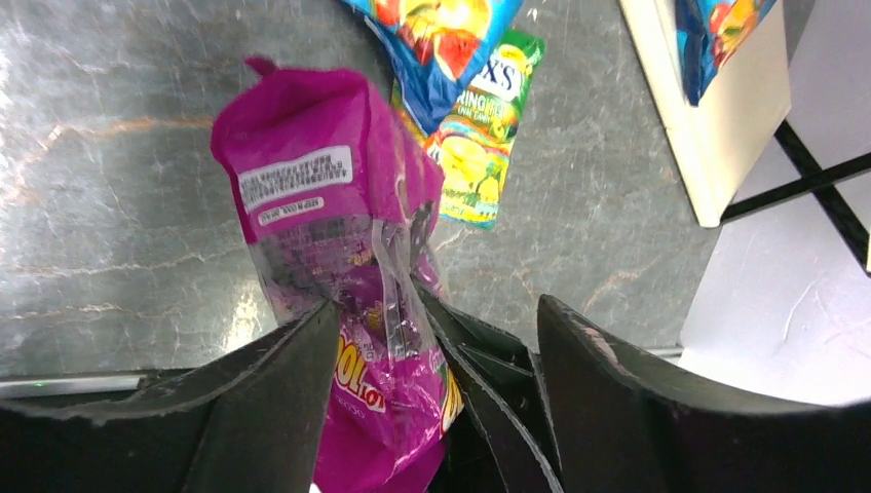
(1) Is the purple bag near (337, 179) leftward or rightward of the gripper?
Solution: left
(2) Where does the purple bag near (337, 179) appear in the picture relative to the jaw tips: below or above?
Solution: above
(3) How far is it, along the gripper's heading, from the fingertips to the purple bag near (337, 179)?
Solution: about 0.038 meters
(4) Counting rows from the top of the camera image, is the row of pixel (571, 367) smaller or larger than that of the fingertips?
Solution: larger
